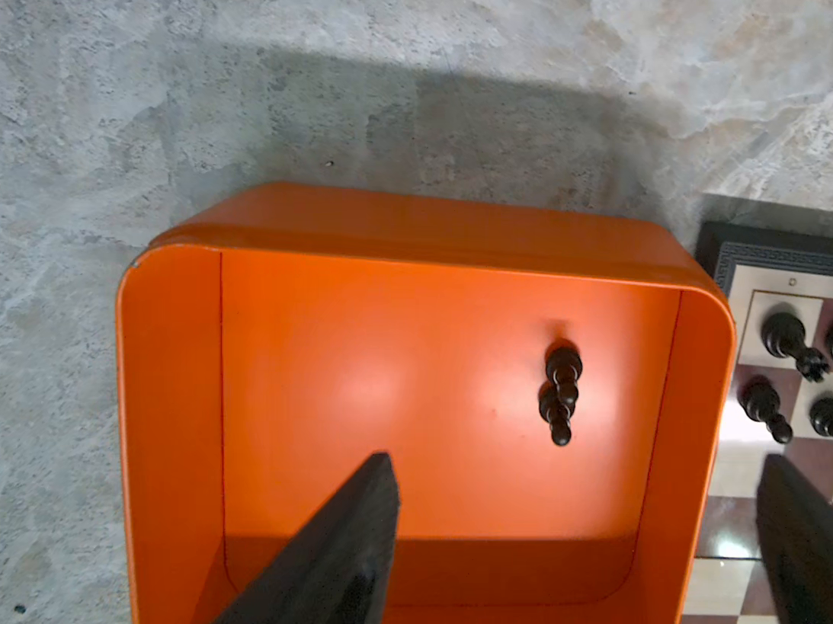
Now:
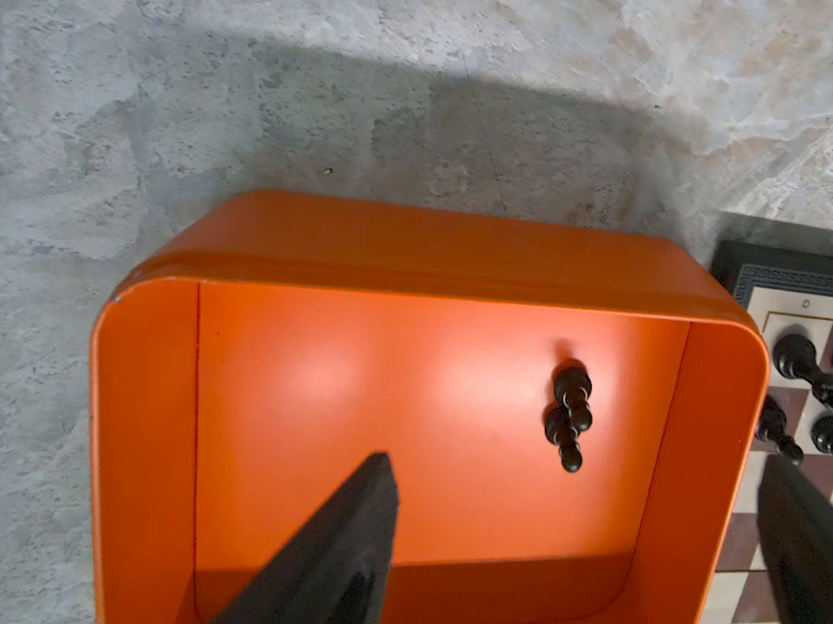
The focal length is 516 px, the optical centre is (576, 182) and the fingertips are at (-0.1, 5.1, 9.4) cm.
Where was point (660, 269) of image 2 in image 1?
[634, 244]
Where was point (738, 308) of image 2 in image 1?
[705, 277]
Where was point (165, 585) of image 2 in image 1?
[196, 548]
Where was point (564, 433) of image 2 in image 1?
[555, 408]
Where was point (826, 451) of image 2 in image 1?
[824, 434]
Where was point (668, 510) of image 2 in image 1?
[662, 491]
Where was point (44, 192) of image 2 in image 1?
[93, 188]
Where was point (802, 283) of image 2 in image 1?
[787, 261]
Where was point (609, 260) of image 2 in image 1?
[586, 236]
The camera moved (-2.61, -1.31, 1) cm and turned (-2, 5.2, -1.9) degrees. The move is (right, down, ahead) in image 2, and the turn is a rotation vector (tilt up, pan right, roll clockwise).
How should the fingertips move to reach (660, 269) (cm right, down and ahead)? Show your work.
Same point in image 1: (634, 244)
Lens distortion: small
With the camera's turn undone = (634, 244) rotated by (2, -5.2, 1.9) degrees = (585, 227)
Shift in x = 585 - 660 = -75 px
Pixels from centre = 585 - 576 = 9 px
Depth = (focal length · move right - pixels from centre · move ahead) / shift = (516 · (-2.61) - 9 · 1) / (-75) = (-1346.76 - 9) / (-75) = -1355.76 / (-75) = 18.1 cm
Right of the camera ≈ 2.9 cm
Down from the camera ≈ 2.9 cm
From the fingertips = (right, down, depth) - fingertips = (2.9, 2.9, 18.1) - (-0.1, 5.1, 9.4) = (3.0, -2.2, 8.7) cm
Is that point where the fingertips would close? no
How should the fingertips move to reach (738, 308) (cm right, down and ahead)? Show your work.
Same point in image 1: (705, 277)
Lens distortion: small
With the camera's turn undone = (705, 277) rotated by (2, -5.2, 1.9) degrees = (653, 260)
Shift in x = 653 - 738 = -85 px
Pixels from centre = 653 - 576 = 77 px
Depth = (focal length · move right - pixels from centre · move ahead) / shift = (516 · (-2.61) - 77 · 1) / (-85) = (-1346.76 - 77) / (-85) = -1423.76 / (-85) = 16.8 cm
Right of the camera ≈ 5.3 cm
Down from the camera ≈ 3.8 cm
From the fingertips = (right, down, depth) - fingertips = (5.3, 3.8, 16.8) - (-0.1, 5.1, 9.4) = (5.4, -1.3, 7.4) cm
Is that point where the fingertips would close? no
